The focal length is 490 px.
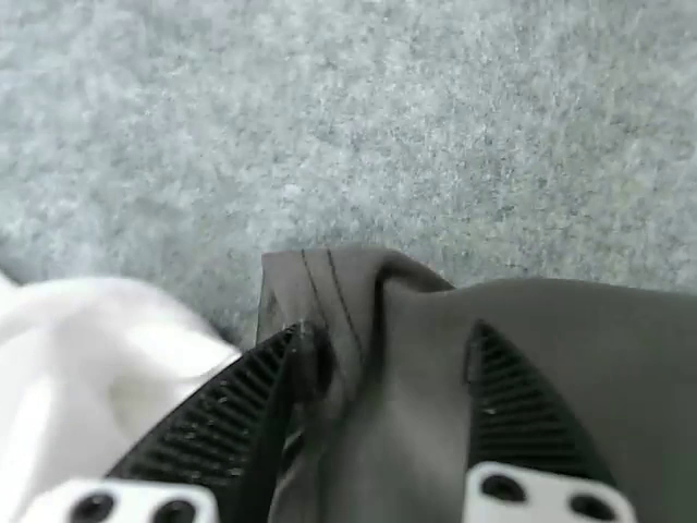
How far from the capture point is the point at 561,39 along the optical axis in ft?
0.47

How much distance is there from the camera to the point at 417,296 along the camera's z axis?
13.3cm

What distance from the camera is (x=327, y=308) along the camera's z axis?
0.432 ft

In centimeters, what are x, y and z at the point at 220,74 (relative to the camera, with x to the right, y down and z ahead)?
(-3.4, -5.3, 14.6)

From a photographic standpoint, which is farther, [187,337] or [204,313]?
[204,313]

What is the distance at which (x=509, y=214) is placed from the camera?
144 mm

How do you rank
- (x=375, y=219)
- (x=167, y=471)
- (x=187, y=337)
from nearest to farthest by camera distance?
(x=167, y=471)
(x=187, y=337)
(x=375, y=219)

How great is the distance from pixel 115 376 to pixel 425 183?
9.6 centimetres

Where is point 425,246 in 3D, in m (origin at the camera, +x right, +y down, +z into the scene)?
(0.026, -0.003, 0.145)

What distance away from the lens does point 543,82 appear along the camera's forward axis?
14.4cm

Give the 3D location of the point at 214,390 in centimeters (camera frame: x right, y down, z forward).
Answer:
(-2.5, 2.7, 10.2)

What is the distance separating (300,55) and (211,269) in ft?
0.22

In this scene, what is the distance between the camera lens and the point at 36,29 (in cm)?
14.6

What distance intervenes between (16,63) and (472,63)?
5.27 inches

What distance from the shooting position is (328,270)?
0.13m

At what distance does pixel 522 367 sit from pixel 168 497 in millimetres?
73

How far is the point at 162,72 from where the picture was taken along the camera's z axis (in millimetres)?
146

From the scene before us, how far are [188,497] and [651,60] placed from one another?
16.1 centimetres

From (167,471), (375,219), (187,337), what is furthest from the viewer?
(375,219)

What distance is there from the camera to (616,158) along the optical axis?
14.4 cm

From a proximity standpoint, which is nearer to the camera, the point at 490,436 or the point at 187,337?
the point at 490,436

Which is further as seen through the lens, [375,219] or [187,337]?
[375,219]
